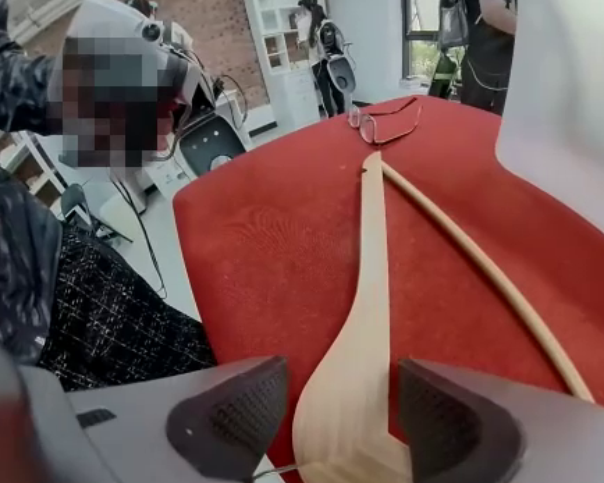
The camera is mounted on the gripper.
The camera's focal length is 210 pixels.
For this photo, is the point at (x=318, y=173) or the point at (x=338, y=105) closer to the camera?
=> the point at (x=318, y=173)
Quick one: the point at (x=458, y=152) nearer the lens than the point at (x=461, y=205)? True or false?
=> false
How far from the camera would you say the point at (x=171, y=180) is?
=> 227.7 cm
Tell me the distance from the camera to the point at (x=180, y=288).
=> 146.7 cm
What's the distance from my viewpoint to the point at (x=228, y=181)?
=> 30.6 cm
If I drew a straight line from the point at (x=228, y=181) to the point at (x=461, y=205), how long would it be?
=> 29.8 cm
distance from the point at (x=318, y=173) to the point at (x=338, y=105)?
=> 287.4 cm
